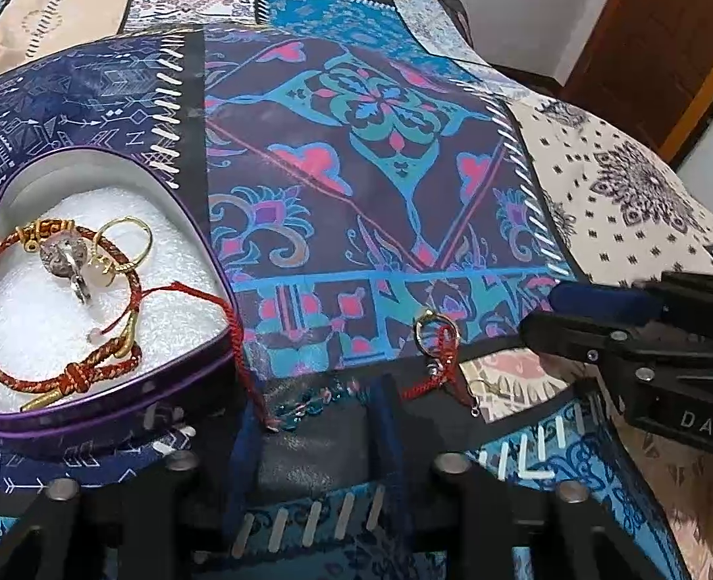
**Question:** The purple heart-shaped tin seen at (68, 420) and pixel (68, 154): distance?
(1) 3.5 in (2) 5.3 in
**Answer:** (1)

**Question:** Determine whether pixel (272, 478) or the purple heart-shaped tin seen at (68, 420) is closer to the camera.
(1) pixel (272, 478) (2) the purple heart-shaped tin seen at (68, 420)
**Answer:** (2)

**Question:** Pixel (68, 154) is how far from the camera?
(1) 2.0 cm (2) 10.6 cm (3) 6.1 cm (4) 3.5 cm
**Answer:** (2)

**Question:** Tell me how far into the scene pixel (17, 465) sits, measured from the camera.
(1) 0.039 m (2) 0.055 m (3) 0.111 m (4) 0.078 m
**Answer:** (4)

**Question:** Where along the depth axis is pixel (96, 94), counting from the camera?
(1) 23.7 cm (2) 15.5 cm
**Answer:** (2)

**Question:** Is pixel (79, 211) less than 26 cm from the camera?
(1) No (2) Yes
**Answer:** (2)

